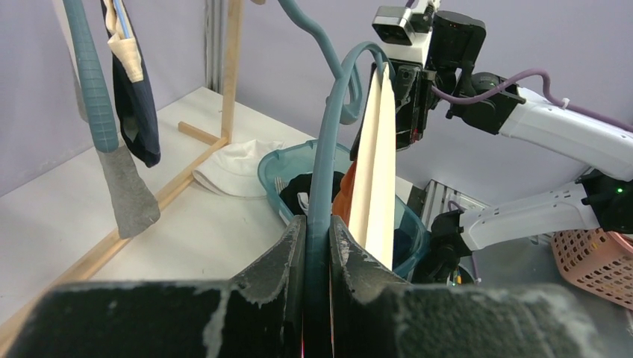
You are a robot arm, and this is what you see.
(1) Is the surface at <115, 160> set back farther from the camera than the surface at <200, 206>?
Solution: no
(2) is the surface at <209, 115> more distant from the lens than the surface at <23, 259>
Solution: yes
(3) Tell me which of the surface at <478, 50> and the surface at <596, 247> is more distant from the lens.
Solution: the surface at <596, 247>
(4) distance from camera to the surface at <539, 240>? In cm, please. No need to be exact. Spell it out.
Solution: eighty-five centimetres
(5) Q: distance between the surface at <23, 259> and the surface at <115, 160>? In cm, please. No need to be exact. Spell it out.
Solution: thirty-eight centimetres
